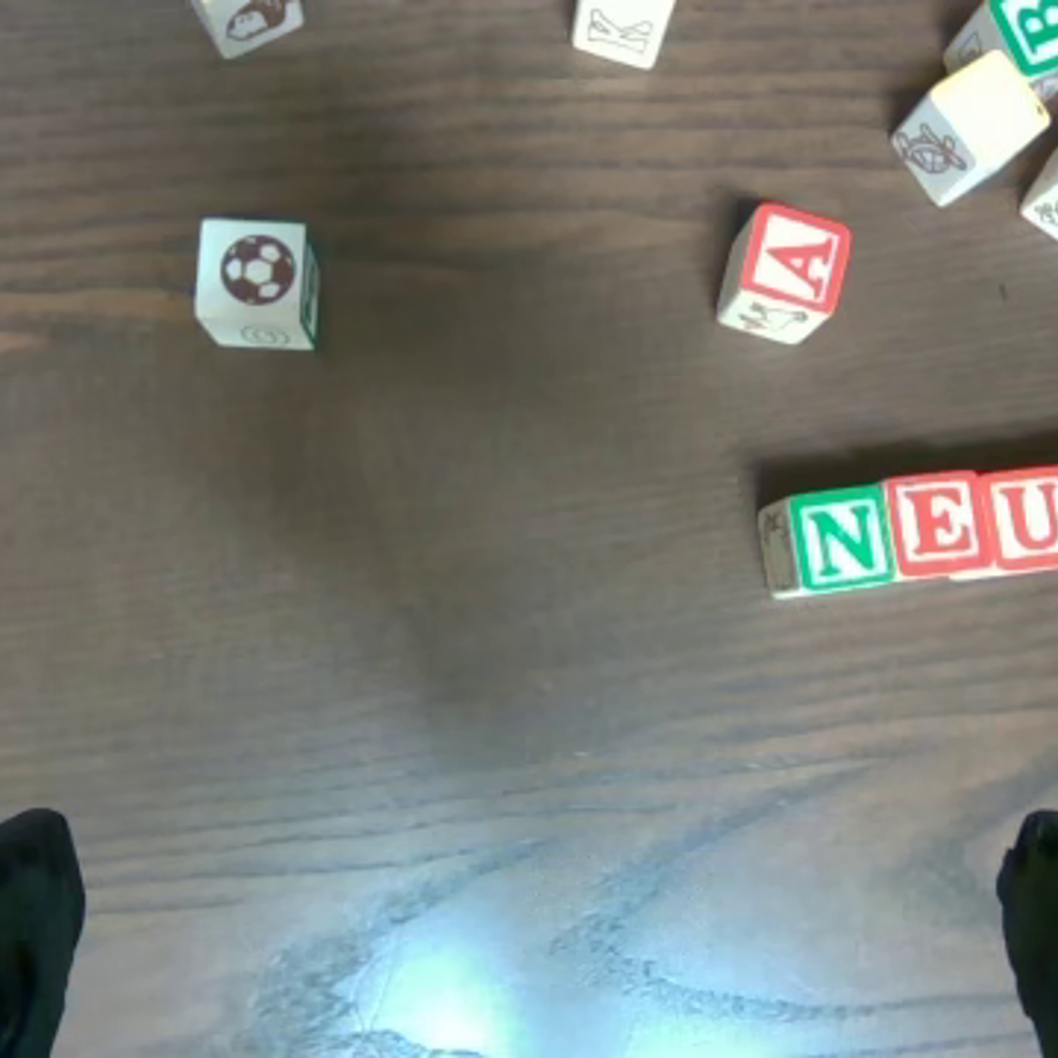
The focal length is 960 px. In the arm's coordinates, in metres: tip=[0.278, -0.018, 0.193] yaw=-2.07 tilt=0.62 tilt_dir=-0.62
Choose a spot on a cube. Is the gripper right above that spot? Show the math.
Cube: at (974, 121)
Going straight down, the gripper lands at: (475, 739)
Gap right in the picture: about 0.152 m
Gap up in the picture: about 0.192 m
Picture right, in the arm's axes = (cos(yaw), sin(yaw)) = (cos(-2.07), sin(-2.07)) = (-0.479, -0.878)
Picture up, in the arm's axes = (-sin(yaw), cos(yaw)) = (0.878, -0.479)
Move = gap right * picture right + gap up * picture up = 0.152 * (-0.479, -0.878) + 0.192 * (0.878, -0.479) = (0.096, -0.225) m
Target = tip + move = (0.278, -0.018) + (0.096, -0.225) = (0.374, -0.243) m
Distance to move = sqrt(0.096^2 + (-0.225)^2) = 0.245 m
Lined up (within 0.02 m)? 0.245 >= 0.02, so no
